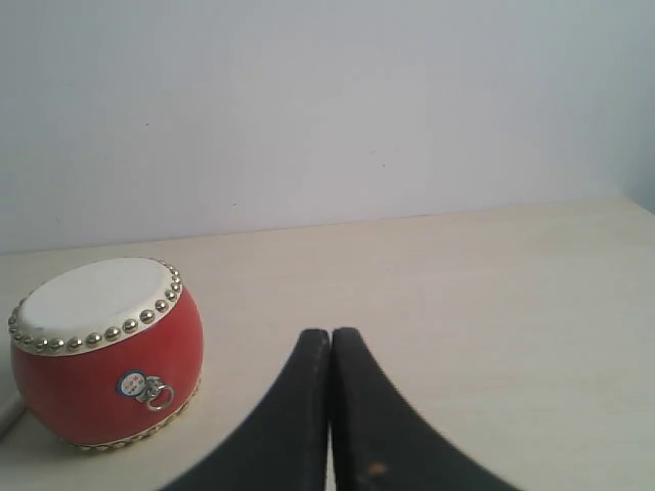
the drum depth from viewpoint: 34 centimetres
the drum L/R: Left
